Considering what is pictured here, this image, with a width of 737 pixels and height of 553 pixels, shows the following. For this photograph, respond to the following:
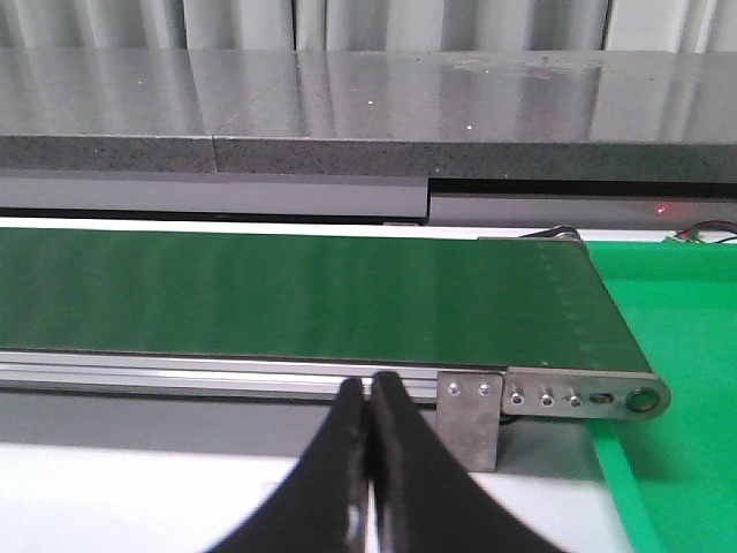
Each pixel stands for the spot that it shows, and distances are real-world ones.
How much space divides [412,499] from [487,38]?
1.19 metres

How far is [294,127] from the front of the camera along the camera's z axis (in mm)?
609

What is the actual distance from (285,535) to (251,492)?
27.0cm

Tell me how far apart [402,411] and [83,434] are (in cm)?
32.0

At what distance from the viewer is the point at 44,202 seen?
63.7 cm

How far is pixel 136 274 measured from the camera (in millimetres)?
381

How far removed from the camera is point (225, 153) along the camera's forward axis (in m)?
0.58

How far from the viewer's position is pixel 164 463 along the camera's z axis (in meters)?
0.33

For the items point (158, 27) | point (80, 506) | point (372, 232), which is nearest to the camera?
point (80, 506)

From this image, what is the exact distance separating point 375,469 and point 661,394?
0.802ft

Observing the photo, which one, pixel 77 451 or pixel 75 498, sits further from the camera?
pixel 77 451

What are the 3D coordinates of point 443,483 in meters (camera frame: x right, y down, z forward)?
(0.010, 0.029, 0.075)

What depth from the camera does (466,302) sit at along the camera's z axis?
0.35m

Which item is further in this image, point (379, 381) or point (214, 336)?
point (214, 336)

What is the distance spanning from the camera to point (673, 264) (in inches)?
19.22

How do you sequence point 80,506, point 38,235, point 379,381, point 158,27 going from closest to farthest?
point 379,381 < point 80,506 < point 38,235 < point 158,27

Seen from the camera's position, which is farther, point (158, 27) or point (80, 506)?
point (158, 27)

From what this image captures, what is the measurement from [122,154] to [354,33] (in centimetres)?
68.4

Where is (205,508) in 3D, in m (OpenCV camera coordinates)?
(-0.084, 0.130, 0.303)

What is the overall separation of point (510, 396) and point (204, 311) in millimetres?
182

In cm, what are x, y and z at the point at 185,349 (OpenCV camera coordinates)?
(-9.7, 4.7, 30.7)

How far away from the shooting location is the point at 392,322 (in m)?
0.33

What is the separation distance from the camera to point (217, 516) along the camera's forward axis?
29.8cm
